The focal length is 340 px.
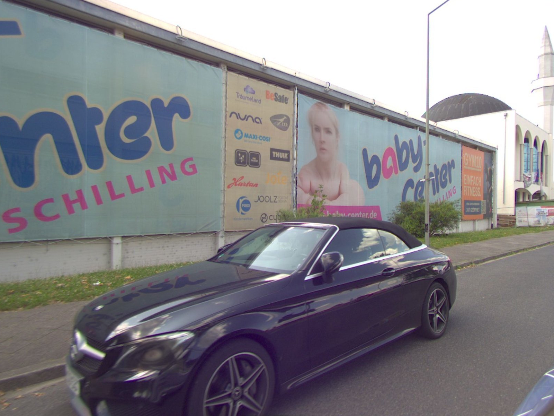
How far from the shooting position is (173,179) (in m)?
11.8

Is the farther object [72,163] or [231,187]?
[231,187]

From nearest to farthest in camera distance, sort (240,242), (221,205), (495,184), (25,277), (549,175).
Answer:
1. (240,242)
2. (25,277)
3. (221,205)
4. (495,184)
5. (549,175)

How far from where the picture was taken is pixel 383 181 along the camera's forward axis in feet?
66.1

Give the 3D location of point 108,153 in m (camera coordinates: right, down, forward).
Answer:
(-5.10, -1.58, 10.40)

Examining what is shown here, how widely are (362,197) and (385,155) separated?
11.1ft

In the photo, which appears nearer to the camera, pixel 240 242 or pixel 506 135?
pixel 240 242

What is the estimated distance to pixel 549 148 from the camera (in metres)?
47.6

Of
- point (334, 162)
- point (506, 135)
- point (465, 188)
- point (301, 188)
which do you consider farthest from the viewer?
point (506, 135)

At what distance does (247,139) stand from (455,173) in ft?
65.7

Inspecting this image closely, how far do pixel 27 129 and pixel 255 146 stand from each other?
753cm

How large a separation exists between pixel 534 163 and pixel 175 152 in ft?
154

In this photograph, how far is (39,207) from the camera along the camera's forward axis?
30.6 feet

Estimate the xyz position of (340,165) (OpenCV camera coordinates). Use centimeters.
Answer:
(328, -213, 1766)

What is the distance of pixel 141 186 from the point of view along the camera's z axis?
11.1m

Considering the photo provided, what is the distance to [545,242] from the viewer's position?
15495mm

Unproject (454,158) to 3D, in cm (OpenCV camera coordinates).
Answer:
(1376, -370, 2657)

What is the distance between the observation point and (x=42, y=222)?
939 cm

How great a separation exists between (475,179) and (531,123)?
18.9m

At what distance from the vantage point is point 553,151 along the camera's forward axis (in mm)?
47608

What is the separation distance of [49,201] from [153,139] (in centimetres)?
348

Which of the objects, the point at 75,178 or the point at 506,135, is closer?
the point at 75,178

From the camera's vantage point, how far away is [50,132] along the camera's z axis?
9.44 m
